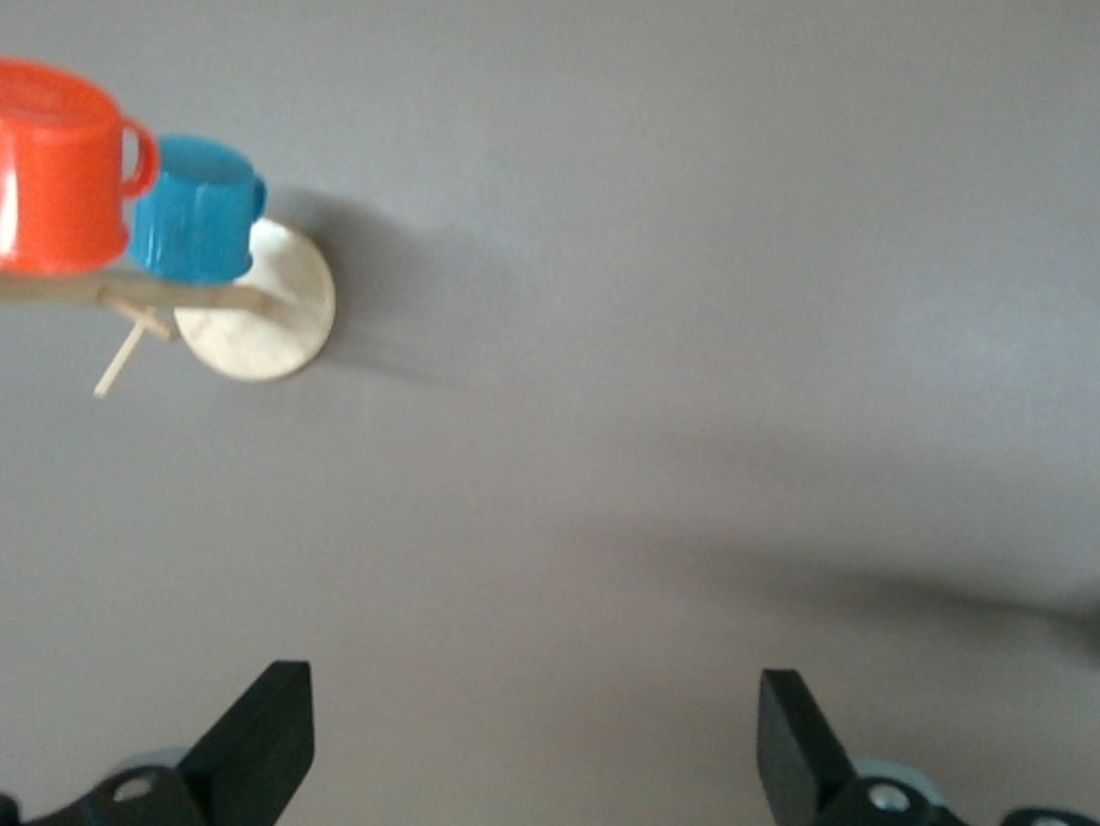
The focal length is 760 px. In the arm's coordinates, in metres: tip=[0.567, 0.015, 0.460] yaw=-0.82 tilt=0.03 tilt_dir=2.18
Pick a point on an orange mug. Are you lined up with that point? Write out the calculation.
Orange mug: pixel (40, 195)
Where the gripper would land: (587, 452)
Gap right in the picture ≈ -0.228 m
Gap up in the picture ≈ 0.153 m
Picture right, in the arm's axes = (cos(yaw), sin(yaw)) = (cos(-0.82), sin(-0.82)) = (0.682, -0.731)
Picture up, in the arm's axes = (-sin(yaw), cos(yaw)) = (0.731, 0.682)
Move = gap right × picture right + gap up × picture up = -0.228 × (0.682, -0.731) + 0.153 × (0.731, 0.682) = (-0.044, 0.271) m
Target = tip + move = (0.567, 0.015) + (-0.044, 0.271) = (0.523, 0.286) m
Distance to move = √((-0.044)² + 0.271²) = 0.275 m
Lined up (within 0.02 m)? 0.275 ≥ 0.02, so no
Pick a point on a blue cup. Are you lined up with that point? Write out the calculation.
Blue cup: pixel (206, 201)
Where the gripper would land: (587, 452)
Gap right in the picture ≈ -0.223 m
Gap up in the picture ≈ 0.177 m
Picture right, in the arm's axes = (cos(yaw), sin(yaw)) = (cos(-0.82), sin(-0.82)) = (0.682, -0.731)
Picture up, in the arm's axes = (-sin(yaw), cos(yaw)) = (0.731, 0.682)
Move = gap right × picture right + gap up × picture up = -0.223 × (0.682, -0.731) + 0.177 × (0.731, 0.682) = (-0.023, 0.284) m
Target = tip + move = (0.567, 0.015) + (-0.023, 0.284) = (0.544, 0.299) m
Distance to move = √((-0.023)² + 0.284²) = 0.285 m
Lined up (within 0.02 m)? 0.285 ≥ 0.02, so no
